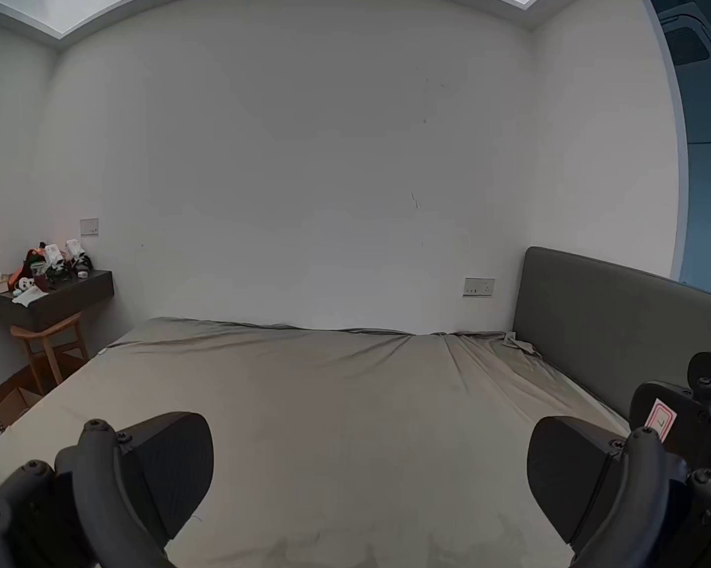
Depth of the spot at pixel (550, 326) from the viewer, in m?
1.078 m.

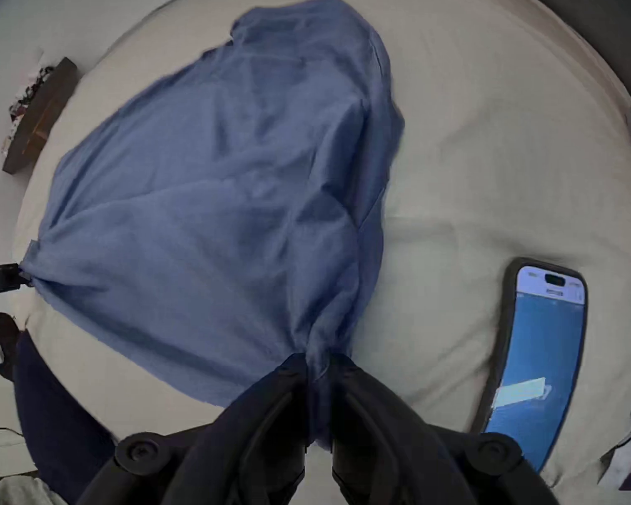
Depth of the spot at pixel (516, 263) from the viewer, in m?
0.110 m.

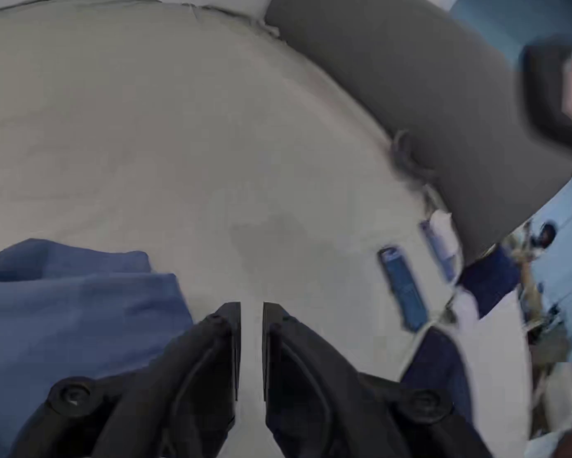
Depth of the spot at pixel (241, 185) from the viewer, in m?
0.294 m.

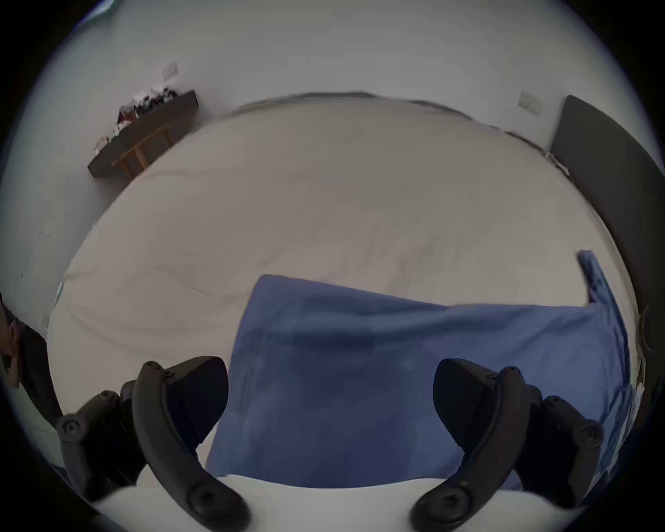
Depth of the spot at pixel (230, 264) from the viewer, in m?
0.168 m.

